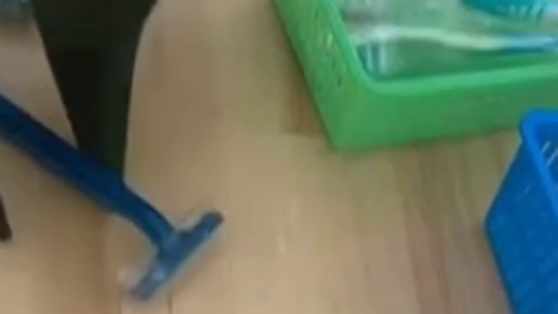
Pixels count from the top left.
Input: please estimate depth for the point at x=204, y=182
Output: Approximately 25.8 cm.
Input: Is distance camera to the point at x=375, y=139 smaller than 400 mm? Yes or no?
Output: yes
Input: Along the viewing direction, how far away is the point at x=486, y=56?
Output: 27.6 cm from the camera.
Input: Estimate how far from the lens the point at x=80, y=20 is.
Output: 23.4 cm from the camera.
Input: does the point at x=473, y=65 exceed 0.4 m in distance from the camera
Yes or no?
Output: no
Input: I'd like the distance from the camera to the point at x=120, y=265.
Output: It's about 23.2 cm away.
